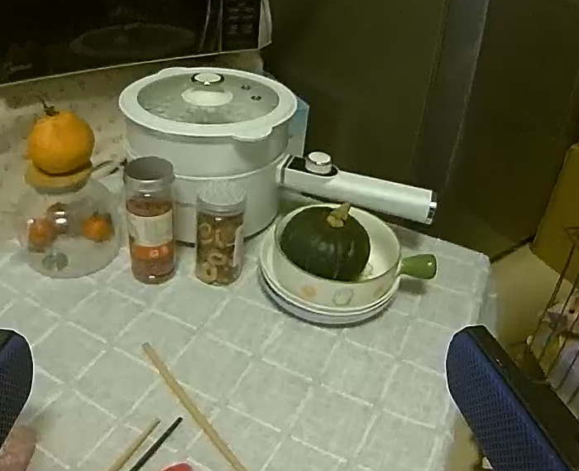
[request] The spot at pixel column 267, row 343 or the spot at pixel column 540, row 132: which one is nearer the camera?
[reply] spot at pixel column 267, row 343
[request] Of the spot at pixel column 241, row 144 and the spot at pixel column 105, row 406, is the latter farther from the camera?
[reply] no
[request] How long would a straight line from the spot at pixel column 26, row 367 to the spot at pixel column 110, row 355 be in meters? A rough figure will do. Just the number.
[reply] 0.44
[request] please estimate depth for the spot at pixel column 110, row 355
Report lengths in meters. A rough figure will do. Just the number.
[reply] 0.51
